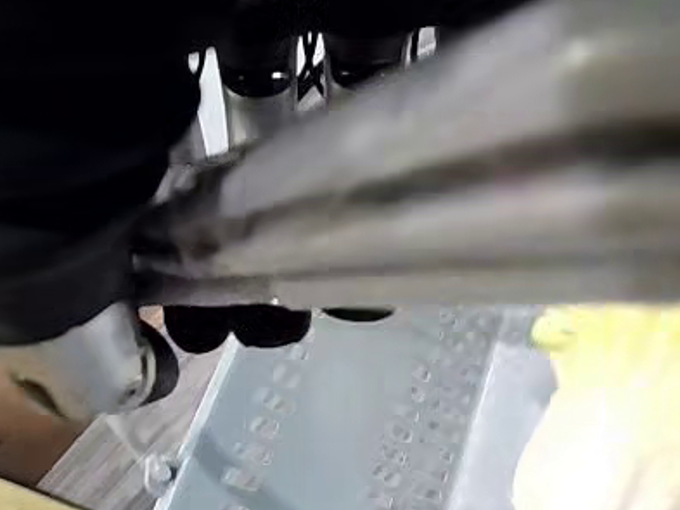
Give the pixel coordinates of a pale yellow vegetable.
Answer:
[622, 459]

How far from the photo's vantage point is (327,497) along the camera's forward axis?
0.865 feet

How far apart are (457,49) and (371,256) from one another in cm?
2.8

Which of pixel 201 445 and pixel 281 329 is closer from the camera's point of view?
pixel 281 329

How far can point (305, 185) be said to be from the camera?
0.07m

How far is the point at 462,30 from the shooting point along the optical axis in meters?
0.09

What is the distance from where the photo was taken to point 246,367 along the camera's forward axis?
0.787 ft

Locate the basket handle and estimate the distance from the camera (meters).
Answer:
(497, 163), 0.062 meters

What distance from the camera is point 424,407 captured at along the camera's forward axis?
1.035 ft

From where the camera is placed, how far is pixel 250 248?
0.266 ft

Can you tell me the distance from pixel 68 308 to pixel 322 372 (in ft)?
0.68

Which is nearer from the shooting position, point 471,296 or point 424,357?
point 471,296

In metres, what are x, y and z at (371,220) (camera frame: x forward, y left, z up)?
(0.071, -0.004, 0.005)

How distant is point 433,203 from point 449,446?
0.29 meters

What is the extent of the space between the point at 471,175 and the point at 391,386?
252 millimetres

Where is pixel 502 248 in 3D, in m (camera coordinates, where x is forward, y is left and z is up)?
(0.067, -0.019, 0.001)

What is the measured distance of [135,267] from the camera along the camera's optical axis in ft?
0.30

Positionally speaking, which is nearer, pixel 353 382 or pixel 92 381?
pixel 92 381

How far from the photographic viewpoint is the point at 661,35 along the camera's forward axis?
2.12 inches
